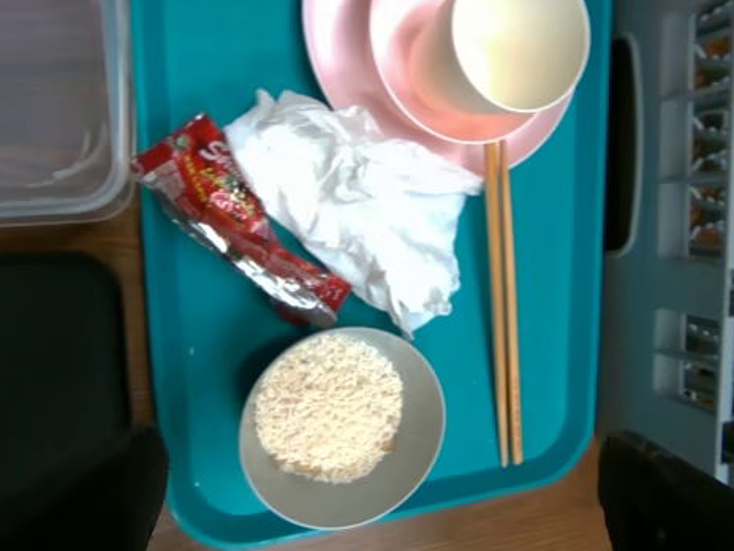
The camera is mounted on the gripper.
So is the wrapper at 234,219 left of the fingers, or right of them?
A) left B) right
A
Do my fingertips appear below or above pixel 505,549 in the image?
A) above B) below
A
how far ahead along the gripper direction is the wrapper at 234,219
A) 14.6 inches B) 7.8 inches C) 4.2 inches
B
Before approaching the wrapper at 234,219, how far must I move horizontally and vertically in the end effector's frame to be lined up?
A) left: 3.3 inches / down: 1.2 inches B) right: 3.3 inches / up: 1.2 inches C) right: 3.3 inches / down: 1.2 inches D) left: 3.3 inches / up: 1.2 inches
A
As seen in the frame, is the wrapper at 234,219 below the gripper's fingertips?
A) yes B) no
B
